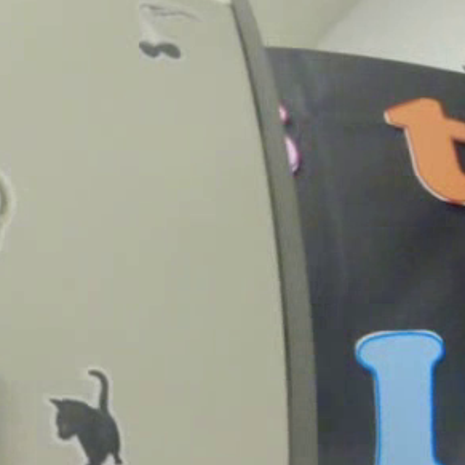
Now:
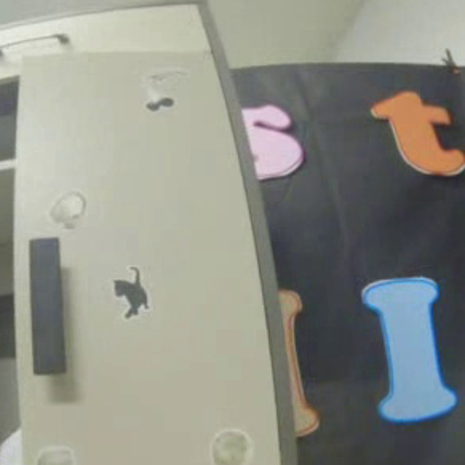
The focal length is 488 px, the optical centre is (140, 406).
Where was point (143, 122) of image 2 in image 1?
[134, 67]
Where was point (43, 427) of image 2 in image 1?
out of view
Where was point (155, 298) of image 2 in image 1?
out of view
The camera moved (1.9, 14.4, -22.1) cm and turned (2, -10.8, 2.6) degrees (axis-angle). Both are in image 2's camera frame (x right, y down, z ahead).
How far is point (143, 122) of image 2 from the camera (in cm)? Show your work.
Match in image 1: (134, 67)
Lens distortion: too large to triangulate
Depth by eye ≈ 43.0 cm
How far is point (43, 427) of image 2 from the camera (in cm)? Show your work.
Match in image 1: out of view, so can't triangulate
Depth by eye ≈ 42.1 cm
